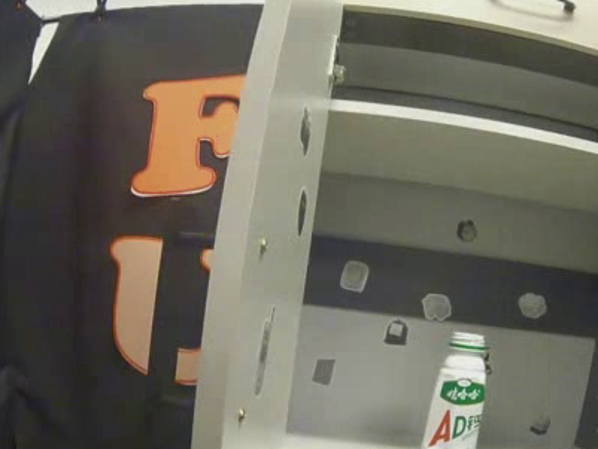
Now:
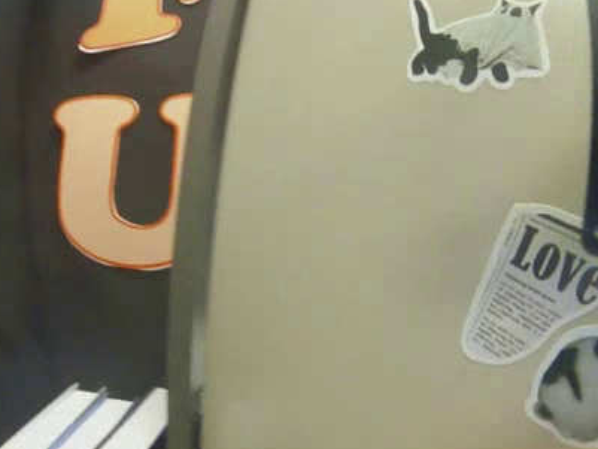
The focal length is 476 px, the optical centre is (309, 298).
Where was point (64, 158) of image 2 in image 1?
[119, 290]
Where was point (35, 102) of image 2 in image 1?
[88, 226]
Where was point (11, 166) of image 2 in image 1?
[69, 284]
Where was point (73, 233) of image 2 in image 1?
[126, 351]
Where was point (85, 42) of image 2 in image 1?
[136, 185]
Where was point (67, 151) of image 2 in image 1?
[121, 283]
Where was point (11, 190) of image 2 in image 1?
[69, 305]
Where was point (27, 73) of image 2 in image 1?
[80, 197]
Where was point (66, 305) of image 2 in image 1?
[116, 403]
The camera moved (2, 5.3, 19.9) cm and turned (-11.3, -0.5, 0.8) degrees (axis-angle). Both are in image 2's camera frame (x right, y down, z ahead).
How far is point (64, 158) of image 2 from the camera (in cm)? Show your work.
In image 1: (119, 290)
Lens distortion: too large to triangulate
Depth: about 64.0 cm
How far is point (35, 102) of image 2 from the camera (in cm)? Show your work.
In image 1: (88, 226)
Lens distortion: too large to triangulate
Depth: about 63.1 cm
